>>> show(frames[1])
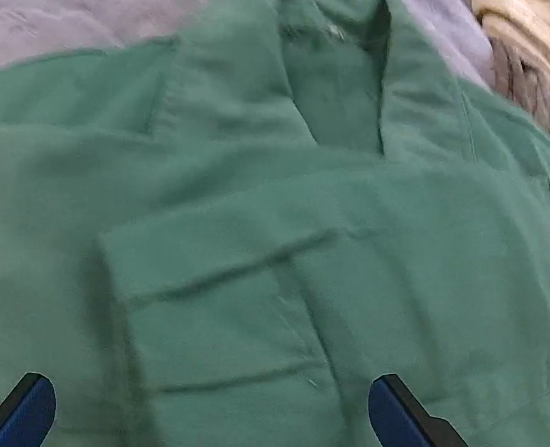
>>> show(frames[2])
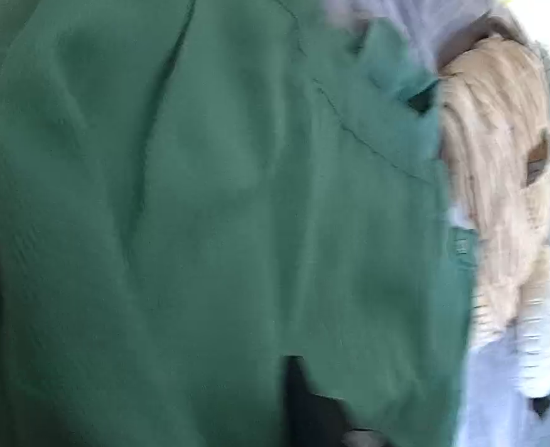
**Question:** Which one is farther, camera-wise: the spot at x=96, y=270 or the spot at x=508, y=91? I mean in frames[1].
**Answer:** spot at x=508, y=91

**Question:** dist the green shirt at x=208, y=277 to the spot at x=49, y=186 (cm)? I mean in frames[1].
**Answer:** 6.5

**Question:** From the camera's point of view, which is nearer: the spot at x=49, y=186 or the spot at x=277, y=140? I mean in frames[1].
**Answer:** spot at x=49, y=186

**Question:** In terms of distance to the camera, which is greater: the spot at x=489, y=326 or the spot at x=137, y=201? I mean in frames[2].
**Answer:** spot at x=489, y=326

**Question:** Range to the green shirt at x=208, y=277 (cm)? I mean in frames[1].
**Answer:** 12.2

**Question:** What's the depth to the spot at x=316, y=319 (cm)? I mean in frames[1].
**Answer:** 12.9

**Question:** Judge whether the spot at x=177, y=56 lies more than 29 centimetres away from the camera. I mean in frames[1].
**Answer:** no

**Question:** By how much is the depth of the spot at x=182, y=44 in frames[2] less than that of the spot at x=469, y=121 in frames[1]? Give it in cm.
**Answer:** 8.9

